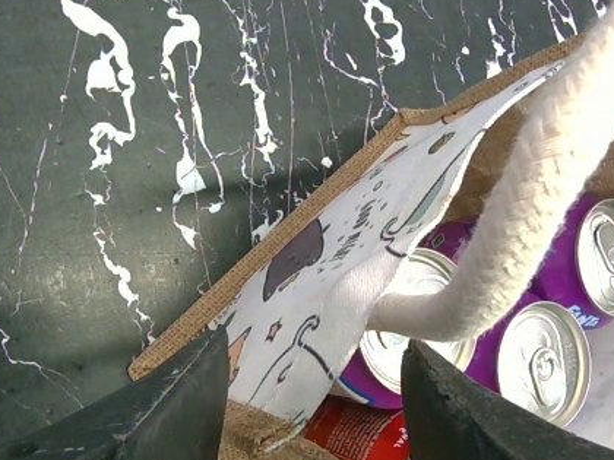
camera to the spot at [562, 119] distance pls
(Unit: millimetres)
In camera coordinates, the spot at [562, 119] has a depth of 73 mm.
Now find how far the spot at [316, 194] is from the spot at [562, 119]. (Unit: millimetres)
The spot at [562, 119] and the spot at [316, 194] are 246 mm apart.
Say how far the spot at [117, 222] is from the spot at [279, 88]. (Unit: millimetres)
The segment joining the spot at [117, 222] and the spot at [279, 88] has a length of 115 mm.
